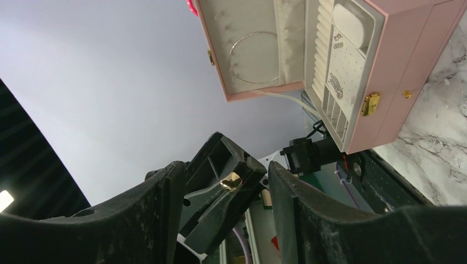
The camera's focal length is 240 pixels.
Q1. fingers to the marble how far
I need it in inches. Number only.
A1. 12.4

